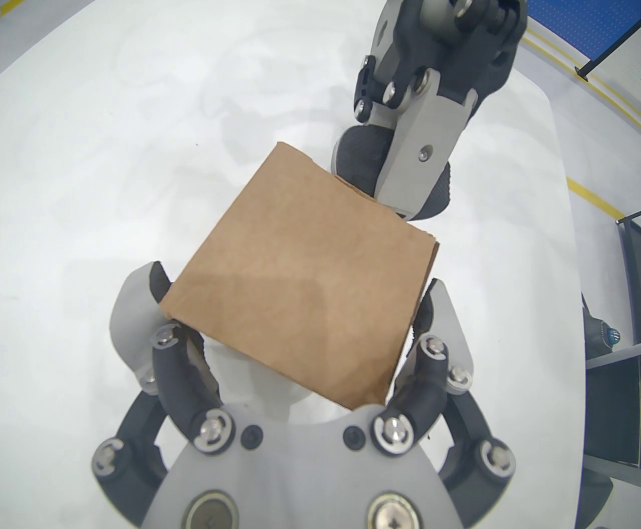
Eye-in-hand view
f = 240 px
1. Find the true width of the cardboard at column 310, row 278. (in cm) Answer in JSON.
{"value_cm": 8.5}
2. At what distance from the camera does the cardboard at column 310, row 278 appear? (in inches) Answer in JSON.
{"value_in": 3.6}
